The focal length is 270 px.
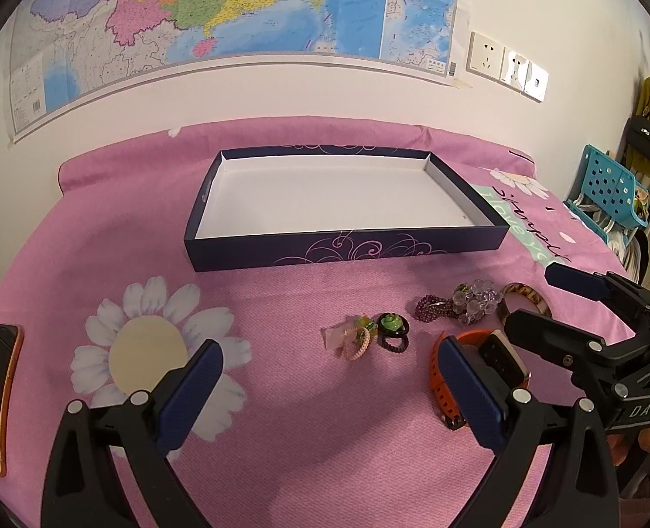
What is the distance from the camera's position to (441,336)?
158 millimetres

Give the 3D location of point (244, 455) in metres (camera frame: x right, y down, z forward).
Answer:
(-0.039, 0.093, 0.102)

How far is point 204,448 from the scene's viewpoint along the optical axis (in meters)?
0.10

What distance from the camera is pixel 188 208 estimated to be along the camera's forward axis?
249 millimetres

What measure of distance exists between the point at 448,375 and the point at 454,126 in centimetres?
48.8

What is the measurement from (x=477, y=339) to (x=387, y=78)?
40.2 cm

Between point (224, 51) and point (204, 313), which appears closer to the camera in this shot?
point (204, 313)

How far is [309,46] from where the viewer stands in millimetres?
298

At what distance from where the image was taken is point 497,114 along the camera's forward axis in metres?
0.40

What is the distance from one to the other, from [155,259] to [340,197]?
0.19 meters

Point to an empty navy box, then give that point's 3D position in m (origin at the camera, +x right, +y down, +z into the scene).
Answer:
[348, 245], at (0.017, -0.014, 0.196)

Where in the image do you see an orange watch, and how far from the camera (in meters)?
(501, 358), 0.123 meters

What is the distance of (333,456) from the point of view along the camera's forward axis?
106 mm

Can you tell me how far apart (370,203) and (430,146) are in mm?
248

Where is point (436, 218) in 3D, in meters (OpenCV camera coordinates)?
(0.118, -0.048, 0.265)

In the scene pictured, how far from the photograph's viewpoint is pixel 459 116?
40.5 centimetres

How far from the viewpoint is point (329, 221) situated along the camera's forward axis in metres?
0.24

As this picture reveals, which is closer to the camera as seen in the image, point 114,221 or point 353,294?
point 353,294

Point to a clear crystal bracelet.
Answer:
(479, 299)

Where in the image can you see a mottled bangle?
(527, 291)

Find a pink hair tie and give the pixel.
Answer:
(352, 337)

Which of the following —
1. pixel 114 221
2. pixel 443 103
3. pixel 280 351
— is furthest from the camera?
pixel 443 103

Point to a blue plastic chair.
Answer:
[605,188]
